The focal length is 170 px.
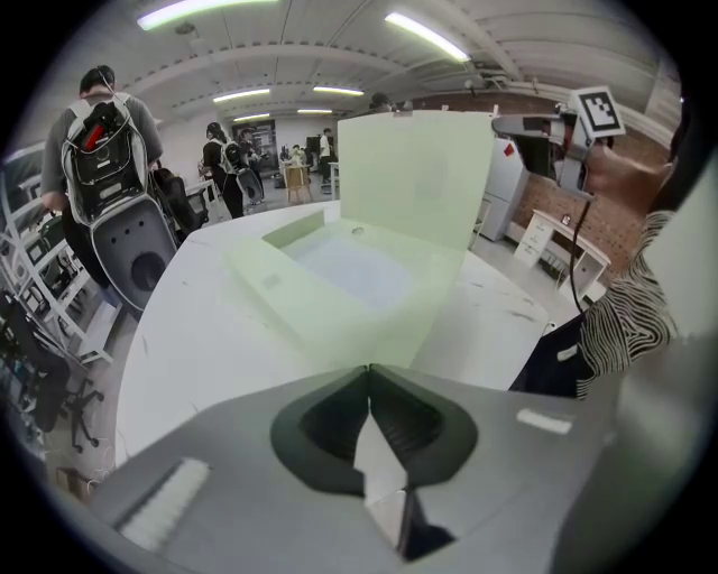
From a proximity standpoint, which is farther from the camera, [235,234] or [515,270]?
[515,270]

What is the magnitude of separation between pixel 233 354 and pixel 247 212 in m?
3.52

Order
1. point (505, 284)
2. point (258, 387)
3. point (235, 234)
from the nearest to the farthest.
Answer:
point (258, 387) < point (505, 284) < point (235, 234)

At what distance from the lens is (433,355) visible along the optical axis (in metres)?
0.18

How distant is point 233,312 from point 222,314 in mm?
19

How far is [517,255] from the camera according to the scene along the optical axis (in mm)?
2008

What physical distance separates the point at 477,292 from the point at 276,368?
0.32 m

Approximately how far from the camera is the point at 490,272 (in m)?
0.30

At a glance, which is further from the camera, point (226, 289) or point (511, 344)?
point (226, 289)

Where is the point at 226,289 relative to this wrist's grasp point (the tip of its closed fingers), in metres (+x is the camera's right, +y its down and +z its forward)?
(-0.233, -0.045, 0.127)

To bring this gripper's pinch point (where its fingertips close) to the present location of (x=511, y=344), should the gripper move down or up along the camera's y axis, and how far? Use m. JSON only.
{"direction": "down", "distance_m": 0.029}

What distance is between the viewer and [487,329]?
20.2 centimetres

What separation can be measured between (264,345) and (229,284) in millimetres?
154

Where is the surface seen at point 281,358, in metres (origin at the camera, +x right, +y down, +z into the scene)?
(-0.087, 0.079, 0.163)

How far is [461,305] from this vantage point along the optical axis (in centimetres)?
23.5

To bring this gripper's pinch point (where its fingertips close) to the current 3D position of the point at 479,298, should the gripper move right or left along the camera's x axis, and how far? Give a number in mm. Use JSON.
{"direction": "right", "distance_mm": 187}

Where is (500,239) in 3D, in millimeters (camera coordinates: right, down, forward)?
(2447, -807, 2440)

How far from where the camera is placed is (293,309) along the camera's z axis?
0.502 feet

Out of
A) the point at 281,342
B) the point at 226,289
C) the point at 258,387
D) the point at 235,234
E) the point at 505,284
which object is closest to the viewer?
the point at 258,387

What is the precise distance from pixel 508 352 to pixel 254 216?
0.70 m

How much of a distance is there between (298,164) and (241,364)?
346.8 centimetres

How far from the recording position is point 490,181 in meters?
1.90

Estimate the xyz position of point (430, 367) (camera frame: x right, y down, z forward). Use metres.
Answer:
(0.074, 0.089, 0.166)

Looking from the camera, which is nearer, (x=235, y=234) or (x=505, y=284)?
(x=505, y=284)

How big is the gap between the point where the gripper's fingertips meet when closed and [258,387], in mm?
125

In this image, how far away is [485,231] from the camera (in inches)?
91.45

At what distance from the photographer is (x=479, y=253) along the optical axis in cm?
194.0
